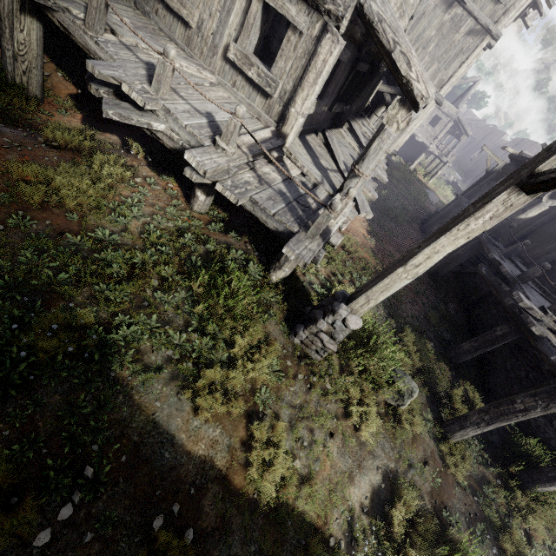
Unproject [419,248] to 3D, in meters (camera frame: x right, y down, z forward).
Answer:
(1.97, -0.42, 3.88)

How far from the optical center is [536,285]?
8.78m

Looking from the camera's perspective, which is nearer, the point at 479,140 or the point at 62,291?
the point at 62,291

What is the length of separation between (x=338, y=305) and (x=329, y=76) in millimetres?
6011

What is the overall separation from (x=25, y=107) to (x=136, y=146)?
2.49 meters

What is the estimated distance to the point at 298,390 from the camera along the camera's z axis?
470 centimetres

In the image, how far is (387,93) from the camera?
1460 cm

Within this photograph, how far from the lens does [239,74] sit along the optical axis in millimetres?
6332

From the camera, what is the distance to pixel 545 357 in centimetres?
588

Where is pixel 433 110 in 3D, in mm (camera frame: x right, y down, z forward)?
(14558, -15612, 25953)

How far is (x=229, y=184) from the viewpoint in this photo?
4.84 meters

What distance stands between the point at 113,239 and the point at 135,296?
1.08 meters

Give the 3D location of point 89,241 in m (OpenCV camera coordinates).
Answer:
(-2.77, -0.54, 4.08)

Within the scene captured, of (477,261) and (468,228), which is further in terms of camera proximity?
(477,261)

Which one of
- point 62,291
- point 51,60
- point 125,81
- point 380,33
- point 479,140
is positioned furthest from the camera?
point 479,140

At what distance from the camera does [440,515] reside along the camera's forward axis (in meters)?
5.30

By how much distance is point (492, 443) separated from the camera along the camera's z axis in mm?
7504

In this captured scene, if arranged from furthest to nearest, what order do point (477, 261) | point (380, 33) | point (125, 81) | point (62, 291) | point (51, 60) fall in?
point (477, 261) > point (51, 60) > point (380, 33) > point (125, 81) > point (62, 291)

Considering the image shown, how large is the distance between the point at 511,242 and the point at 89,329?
51.6 feet

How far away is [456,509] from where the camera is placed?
5586 mm

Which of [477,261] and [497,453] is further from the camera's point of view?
[477,261]

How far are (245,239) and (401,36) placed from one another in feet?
15.5

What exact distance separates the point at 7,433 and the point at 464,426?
26.0 feet
